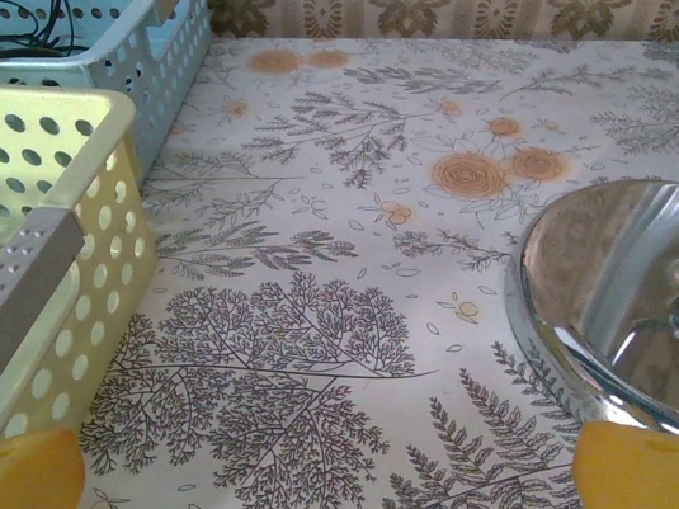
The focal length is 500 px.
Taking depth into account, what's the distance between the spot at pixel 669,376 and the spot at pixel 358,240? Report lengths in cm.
about 13.7 cm

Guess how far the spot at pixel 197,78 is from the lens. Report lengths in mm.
about 353 mm

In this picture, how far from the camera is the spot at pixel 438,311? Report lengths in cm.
about 21.4 cm

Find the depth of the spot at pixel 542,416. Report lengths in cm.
about 18.2 cm

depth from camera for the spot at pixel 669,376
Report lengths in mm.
about 182 mm

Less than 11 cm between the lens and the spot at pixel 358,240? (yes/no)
no

